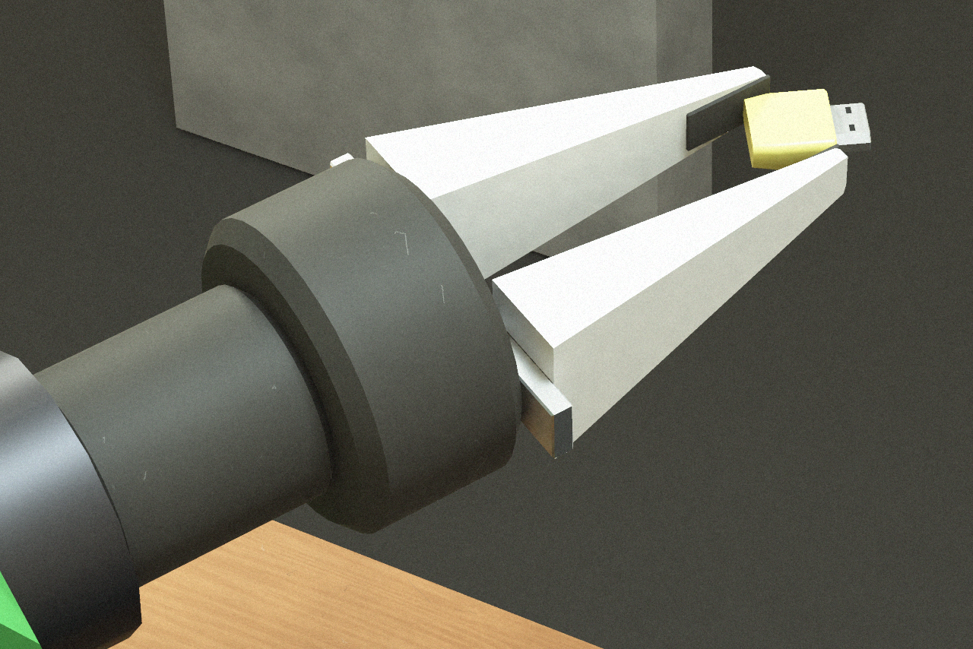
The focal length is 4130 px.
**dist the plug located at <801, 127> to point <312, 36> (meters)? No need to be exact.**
approximately 1.4 m

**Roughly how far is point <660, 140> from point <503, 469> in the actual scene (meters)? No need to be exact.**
approximately 1.2 m

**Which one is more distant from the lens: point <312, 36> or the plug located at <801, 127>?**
point <312, 36>

